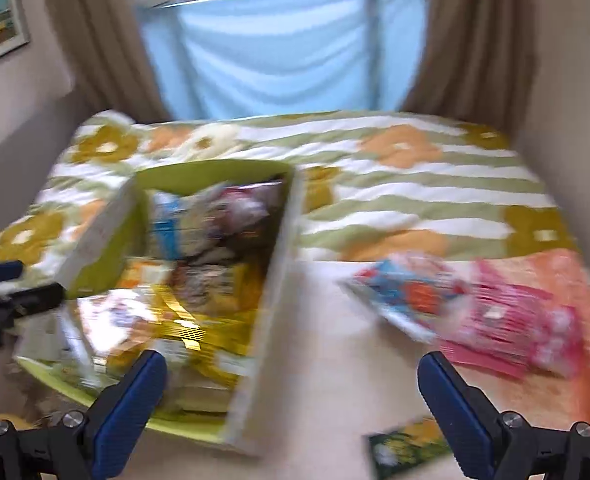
### What distance is the table at [318, 474] from the camera at?
21.5 cm.

### Determine the distance from the table at [318, 474] to the spot at pixel [324, 23].
150.4 cm.

### What's the camera depth reading for the spot at pixel [173, 181]?
39.7 cm.

### Of the spot at pixel [90, 76] and the spot at pixel [314, 359], which sits deeper in the scene?
The spot at pixel [90, 76].

### How far away from the viewer does the spot at pixel [356, 13] sit?
106.2 cm.

### Tell me the distance from the viewpoint to the spot at pixel [145, 128].
117.4 cm.

### From this vantage point, how far off is the spot at pixel [324, 23]?
110.9 cm.

### Could you tell me how far apart the spot at pixel [145, 128] and the spot at pixel [90, 76] really are?
46.7 cm.

